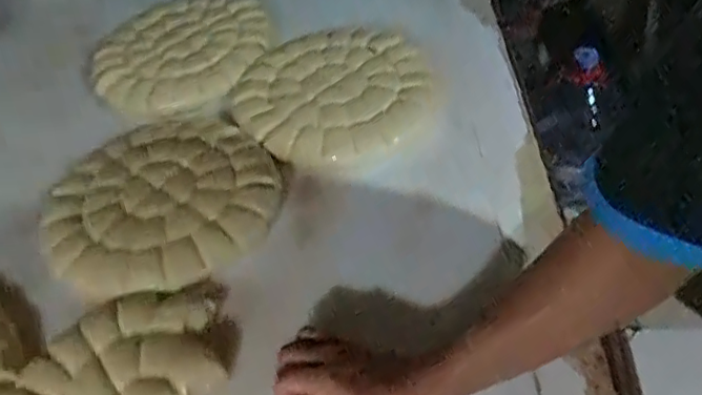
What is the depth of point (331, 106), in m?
0.821
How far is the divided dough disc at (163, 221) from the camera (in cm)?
74.0
